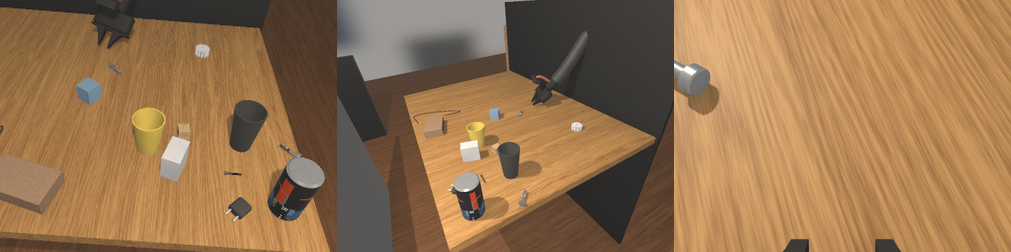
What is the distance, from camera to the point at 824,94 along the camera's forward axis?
15.9cm

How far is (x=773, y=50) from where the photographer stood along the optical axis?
168mm

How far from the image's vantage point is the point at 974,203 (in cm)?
14.3

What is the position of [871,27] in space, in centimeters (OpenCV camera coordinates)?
(1.8, -6.3, 18.6)

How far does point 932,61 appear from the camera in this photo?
18.0 centimetres

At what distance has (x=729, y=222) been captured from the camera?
0.409 feet

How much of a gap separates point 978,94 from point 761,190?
0.133 metres

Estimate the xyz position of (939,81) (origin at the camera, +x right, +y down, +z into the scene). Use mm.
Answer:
(58, -27, 174)

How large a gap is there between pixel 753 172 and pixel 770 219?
0.93 inches

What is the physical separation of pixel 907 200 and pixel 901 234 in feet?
0.053

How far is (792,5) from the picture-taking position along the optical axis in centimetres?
18.5

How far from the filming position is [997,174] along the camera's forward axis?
152mm

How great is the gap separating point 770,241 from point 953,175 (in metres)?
0.094

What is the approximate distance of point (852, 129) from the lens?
0.499 feet

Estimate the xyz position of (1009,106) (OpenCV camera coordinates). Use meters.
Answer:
(0.099, -0.011, 0.172)

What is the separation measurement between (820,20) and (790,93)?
5.7 cm

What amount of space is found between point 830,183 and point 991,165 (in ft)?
0.282

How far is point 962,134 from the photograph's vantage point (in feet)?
0.523
